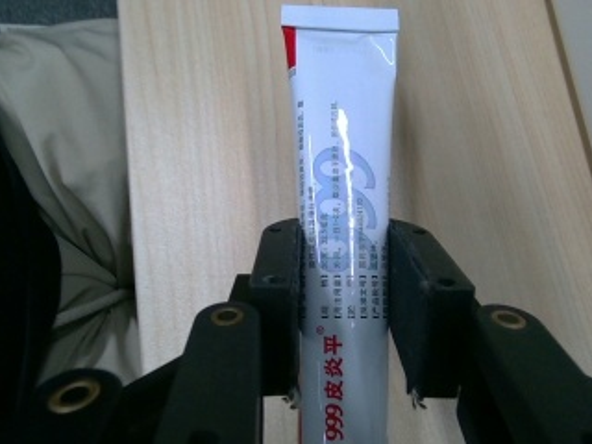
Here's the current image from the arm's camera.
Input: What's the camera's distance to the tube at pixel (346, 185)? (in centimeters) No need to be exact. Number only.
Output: 9
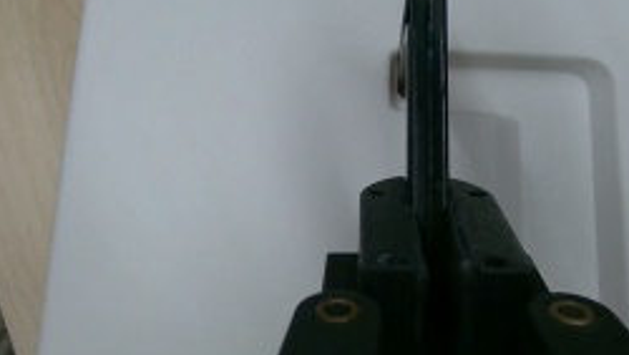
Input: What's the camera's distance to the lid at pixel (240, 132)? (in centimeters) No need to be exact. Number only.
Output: 13
